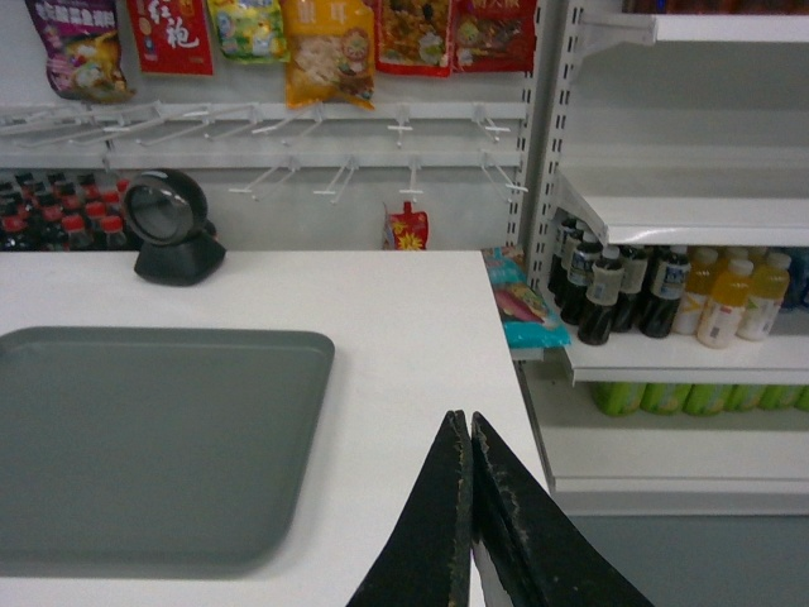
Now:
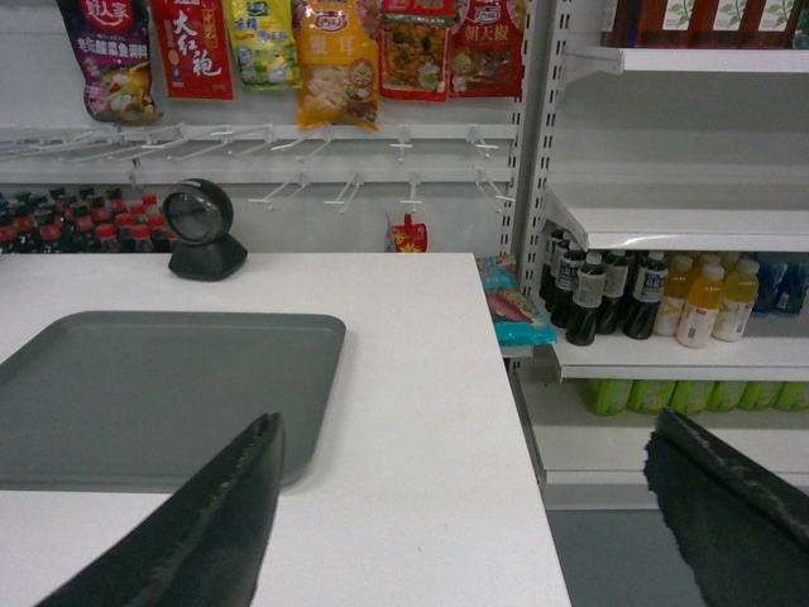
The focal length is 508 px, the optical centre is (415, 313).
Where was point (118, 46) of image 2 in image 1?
[81, 12]
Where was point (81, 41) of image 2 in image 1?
[39, 6]
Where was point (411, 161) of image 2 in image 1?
[411, 143]
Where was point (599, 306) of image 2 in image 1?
[616, 303]
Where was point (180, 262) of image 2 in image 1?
[147, 264]
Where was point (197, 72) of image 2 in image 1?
[172, 43]
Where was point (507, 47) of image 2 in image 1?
[518, 15]
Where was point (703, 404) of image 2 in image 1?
[721, 404]
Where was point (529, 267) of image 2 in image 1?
[537, 258]
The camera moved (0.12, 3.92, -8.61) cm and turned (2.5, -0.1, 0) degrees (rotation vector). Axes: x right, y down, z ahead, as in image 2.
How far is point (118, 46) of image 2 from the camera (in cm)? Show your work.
Same point in image 1: (81, 12)
Lens distortion: small
Without the rotation = (81, 12) rotated by (-2.5, 0.1, 0) degrees = (90, 42)
Disparity in x = 90 − 118 = -28 px
Pixels from centre = 90 − 415 = -325 px
Depth = (focal length × move right − pixels from centre × move ahead) / disparity = (508 × 0.12 − (-325) × (-8.61)) / (-28) = (60.96 − 2798.25) / (-28) = -2737.29 / (-28) = 97.8 cm
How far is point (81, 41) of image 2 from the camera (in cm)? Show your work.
Same point in image 1: (39, 6)
Lens distortion: small
Without the rotation = (39, 6) rotated by (-2.5, 0.1, 0) degrees = (50, 36)
Disparity in x = 50 − 81 = -31 px
Pixels from centre = 50 − 415 = -365 px
Depth = (focal length × move right − pixels from centre × move ahead) / disparity = (508 × 0.12 − (-365) × (-8.61)) / (-31) = (60.96 − 3142.65) / (-31) = -3081.69 / (-31) = 99.4 cm
